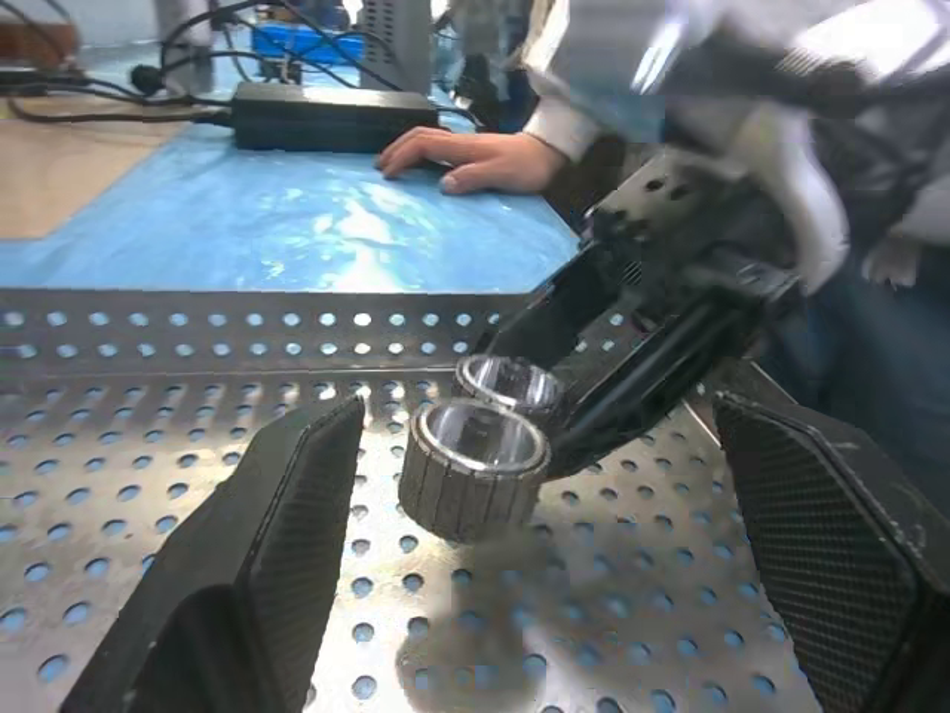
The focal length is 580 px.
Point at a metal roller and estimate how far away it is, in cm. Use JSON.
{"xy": [453, 471], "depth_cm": 14.0}
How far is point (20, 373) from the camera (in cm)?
23.5
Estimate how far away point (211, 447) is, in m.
0.21
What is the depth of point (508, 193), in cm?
54.4
